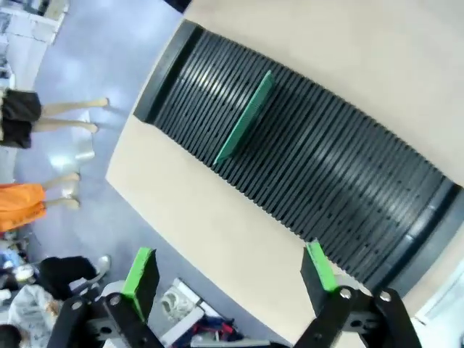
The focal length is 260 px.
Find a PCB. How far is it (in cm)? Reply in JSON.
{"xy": [245, 117], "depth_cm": 31.5}
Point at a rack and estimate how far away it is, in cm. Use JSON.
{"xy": [326, 188], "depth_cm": 31.5}
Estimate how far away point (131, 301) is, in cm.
9.6
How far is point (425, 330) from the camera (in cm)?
28.6
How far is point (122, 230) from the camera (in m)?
1.780
